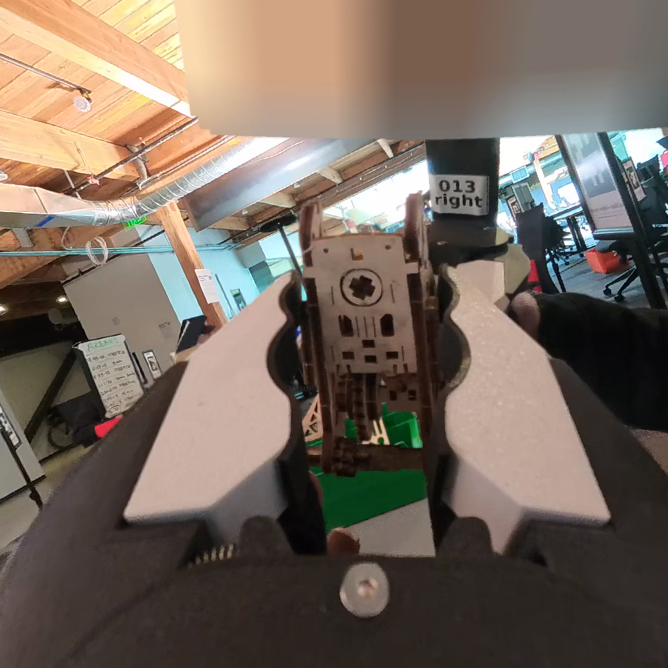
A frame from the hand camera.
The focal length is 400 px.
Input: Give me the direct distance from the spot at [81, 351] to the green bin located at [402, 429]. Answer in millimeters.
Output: Roughly 1506 mm
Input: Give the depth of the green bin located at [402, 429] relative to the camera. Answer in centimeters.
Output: Roughly 66.4 cm
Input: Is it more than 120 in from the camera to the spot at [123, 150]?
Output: Yes
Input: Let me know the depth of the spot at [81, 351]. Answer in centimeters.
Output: Roughly 168.5 cm
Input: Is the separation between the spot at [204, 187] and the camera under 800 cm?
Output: Yes
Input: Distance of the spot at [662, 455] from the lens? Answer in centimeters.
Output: Roughly 140.0 cm
